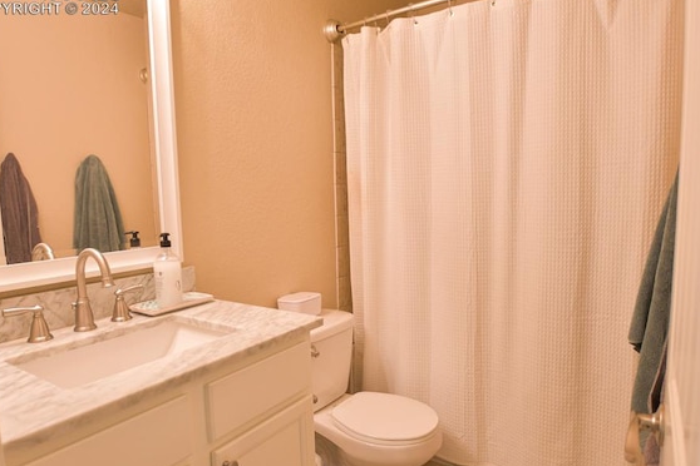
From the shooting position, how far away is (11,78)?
1198mm

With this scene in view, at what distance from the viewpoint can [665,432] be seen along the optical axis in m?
0.64

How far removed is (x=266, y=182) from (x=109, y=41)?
2.31ft

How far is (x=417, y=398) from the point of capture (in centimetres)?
206

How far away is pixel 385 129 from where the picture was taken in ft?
6.85

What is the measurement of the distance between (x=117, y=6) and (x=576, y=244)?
1.67 m

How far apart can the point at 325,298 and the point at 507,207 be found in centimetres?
94

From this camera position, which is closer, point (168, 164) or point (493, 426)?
point (168, 164)

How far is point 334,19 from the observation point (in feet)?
7.29

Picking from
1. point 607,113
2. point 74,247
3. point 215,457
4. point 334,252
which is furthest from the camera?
point 334,252

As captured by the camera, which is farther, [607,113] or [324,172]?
[324,172]

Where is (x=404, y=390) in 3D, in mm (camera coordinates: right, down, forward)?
(243, 699, 2095)

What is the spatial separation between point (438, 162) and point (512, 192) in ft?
1.06

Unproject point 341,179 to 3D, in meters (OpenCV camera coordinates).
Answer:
(-0.04, -0.26, 2.31)

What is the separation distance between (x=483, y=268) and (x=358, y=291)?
24.3 inches

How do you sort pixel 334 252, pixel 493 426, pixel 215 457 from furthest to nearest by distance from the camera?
pixel 334 252
pixel 493 426
pixel 215 457

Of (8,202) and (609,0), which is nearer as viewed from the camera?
(8,202)

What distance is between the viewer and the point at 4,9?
1.19 m

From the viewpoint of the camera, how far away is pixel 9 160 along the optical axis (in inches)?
47.4

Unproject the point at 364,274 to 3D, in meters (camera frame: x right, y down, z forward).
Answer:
(0.07, 0.19, 2.16)

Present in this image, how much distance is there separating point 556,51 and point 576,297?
0.88 m

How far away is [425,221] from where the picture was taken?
6.59 feet

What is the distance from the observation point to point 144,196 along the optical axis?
5.00 feet
